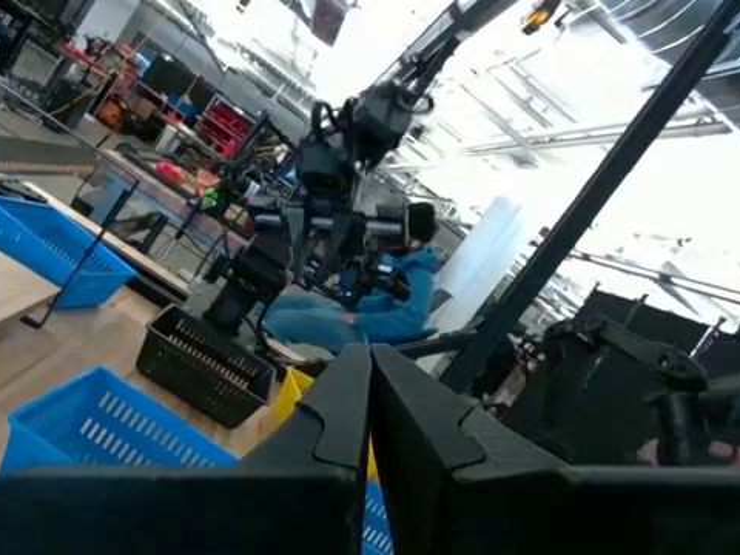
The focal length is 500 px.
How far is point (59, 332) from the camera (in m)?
0.509
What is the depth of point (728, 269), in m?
2.840
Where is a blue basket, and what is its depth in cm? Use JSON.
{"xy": [11, 233], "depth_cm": 53.0}
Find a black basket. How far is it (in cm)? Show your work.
Pixel: (193, 361)
Edge pixels: (147, 332), (262, 404)
Size in the image = sqrt((262 - 147)**2 + (404 - 332)**2) = 136 px
Actual size ~ 14.6 cm
Depth = focal length * actual size / size in the image = 500 * 14.6 / 136 = 53.7 cm
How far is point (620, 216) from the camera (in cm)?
342.1
